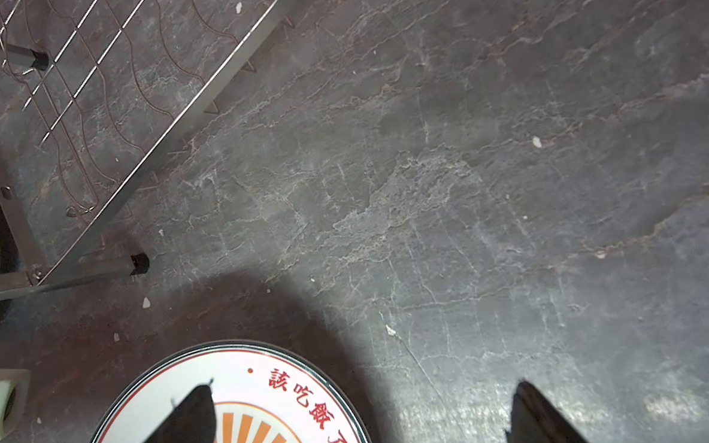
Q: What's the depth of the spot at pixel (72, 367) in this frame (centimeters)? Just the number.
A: 39.6
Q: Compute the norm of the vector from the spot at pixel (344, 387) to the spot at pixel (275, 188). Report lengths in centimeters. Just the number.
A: 13.7
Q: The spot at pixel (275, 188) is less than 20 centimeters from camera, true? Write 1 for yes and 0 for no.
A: 0
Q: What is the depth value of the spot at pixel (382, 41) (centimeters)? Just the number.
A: 25.6
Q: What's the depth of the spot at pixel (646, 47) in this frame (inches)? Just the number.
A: 7.9
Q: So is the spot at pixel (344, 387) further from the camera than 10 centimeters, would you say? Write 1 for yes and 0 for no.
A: 1
